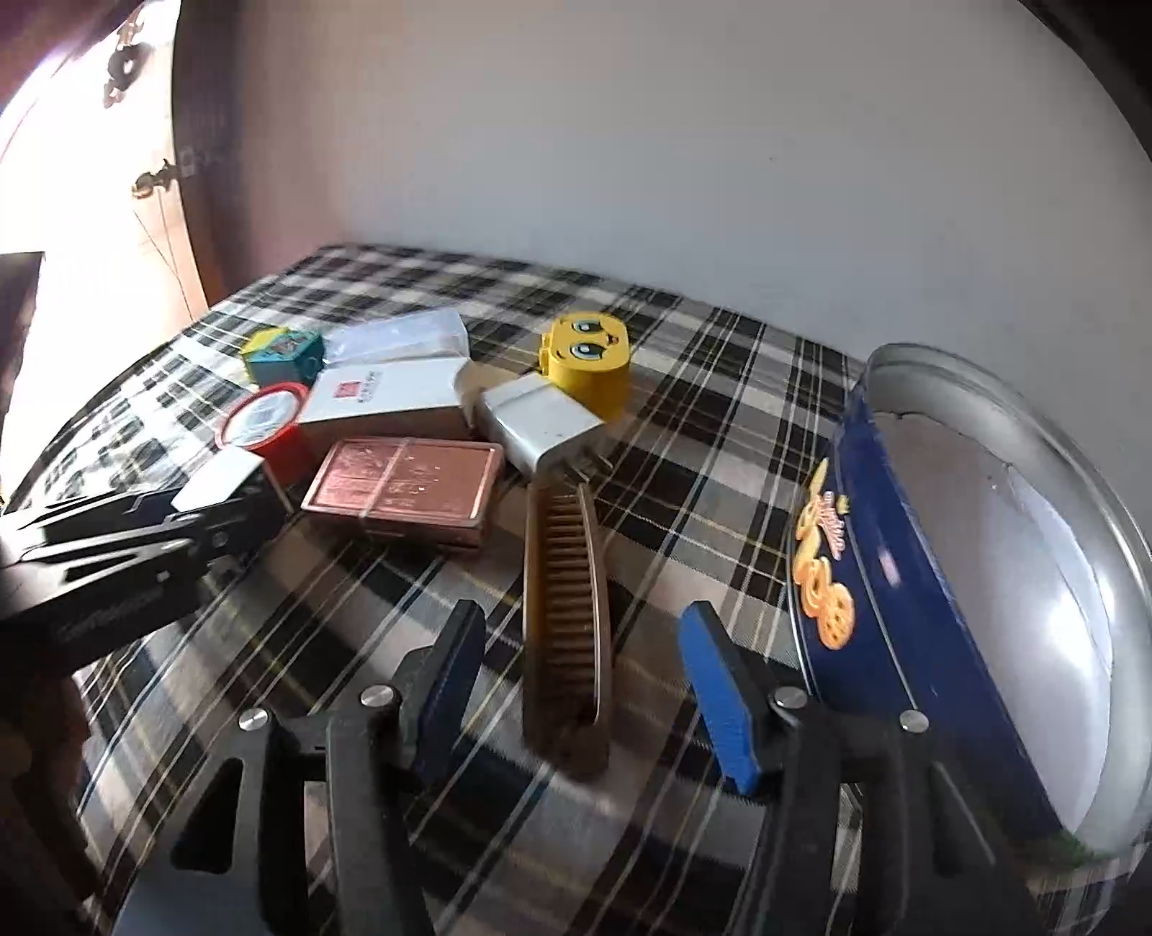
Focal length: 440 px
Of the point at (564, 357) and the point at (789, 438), the point at (789, 438) is lower.
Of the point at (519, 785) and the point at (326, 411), the point at (519, 785) is lower.
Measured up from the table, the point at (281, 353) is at 3.0 centimeters.
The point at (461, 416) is 2.3 centimeters above the table.
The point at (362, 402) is 2.7 centimeters above the table.
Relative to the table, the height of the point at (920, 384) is 4.3 centimeters.
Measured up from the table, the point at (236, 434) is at 2.3 centimeters.
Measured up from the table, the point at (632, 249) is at 2.9 centimeters.
